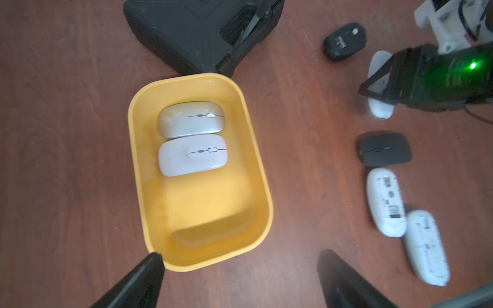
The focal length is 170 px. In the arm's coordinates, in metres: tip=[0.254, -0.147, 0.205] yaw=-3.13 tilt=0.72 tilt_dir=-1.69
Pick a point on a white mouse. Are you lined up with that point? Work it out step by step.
White mouse: at (196, 153)
Going straight down, the gripper lands at: (229, 222)
Offset right in the picture ~ -0.056 m
Offset up in the picture ~ 0.101 m
Picture right, in the arm's axes = (cos(yaw), sin(yaw)) = (cos(-3.13), sin(-3.13)) = (-1.000, -0.012)
Picture up, in the arm's axes = (-sin(yaw), cos(yaw)) = (0.012, -1.000)
Move = offset right * picture right + offset up * picture up = -0.056 * (-1.000, -0.012) + 0.101 * (0.012, -1.000) = (0.057, -0.100) m
Target = tip + move = (0.254, -0.147) + (0.057, -0.100) = (0.311, -0.247) m
Length of the move = sqrt(0.057**2 + (-0.100)**2) = 0.115 m
Lined up (within 0.02 m)? 0.115 >= 0.02, so no
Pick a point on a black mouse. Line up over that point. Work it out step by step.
Black mouse: at (384, 149)
Going straight down, the gripper lands at: (229, 222)
Offset right in the picture ~ 0.299 m
Offset up in the picture ~ 0.124 m
Picture right, in the arm's axes = (cos(yaw), sin(yaw)) = (cos(-3.13), sin(-3.13)) = (-1.000, -0.012)
Picture up, in the arm's axes = (-sin(yaw), cos(yaw)) = (0.012, -1.000)
Move = offset right * picture right + offset up * picture up = 0.299 * (-1.000, -0.012) + 0.124 * (0.012, -1.000) = (-0.298, -0.128) m
Target = tip + move = (0.254, -0.147) + (-0.298, -0.128) = (-0.044, -0.275) m
Length of the move = sqrt((-0.298)**2 + (-0.128)**2) = 0.324 m
Lined up before moving (within 0.02 m)? 0.324 >= 0.02, so no
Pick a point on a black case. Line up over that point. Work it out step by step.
Black case: at (190, 31)
Going straight down, the gripper lands at: (229, 222)
Offset right in the picture ~ -0.070 m
Offset up in the picture ~ 0.285 m
Picture right, in the arm's axes = (cos(yaw), sin(yaw)) = (cos(-3.13), sin(-3.13)) = (-1.000, -0.012)
Picture up, in the arm's axes = (-sin(yaw), cos(yaw)) = (0.012, -1.000)
Move = offset right * picture right + offset up * picture up = -0.070 * (-1.000, -0.012) + 0.285 * (0.012, -1.000) = (0.073, -0.284) m
Target = tip + move = (0.254, -0.147) + (0.073, -0.284) = (0.327, -0.431) m
Length of the move = sqrt(0.073**2 + (-0.284)**2) = 0.293 m
Lined up before moving (within 0.02 m)? 0.293 >= 0.02, so no
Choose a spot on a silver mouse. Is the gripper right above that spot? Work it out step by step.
Silver mouse: at (192, 118)
Going straight down, the gripper lands at: (229, 222)
Offset right in the picture ~ -0.064 m
Offset up in the picture ~ 0.158 m
Picture right, in the arm's axes = (cos(yaw), sin(yaw)) = (cos(-3.13), sin(-3.13)) = (-1.000, -0.012)
Picture up, in the arm's axes = (-sin(yaw), cos(yaw)) = (0.012, -1.000)
Move = offset right * picture right + offset up * picture up = -0.064 * (-1.000, -0.012) + 0.158 * (0.012, -1.000) = (0.066, -0.157) m
Target = tip + move = (0.254, -0.147) + (0.066, -0.157) = (0.320, -0.304) m
Length of the move = sqrt(0.066**2 + (-0.157)**2) = 0.170 m
Lined up (within 0.02 m)? 0.170 >= 0.02, so no
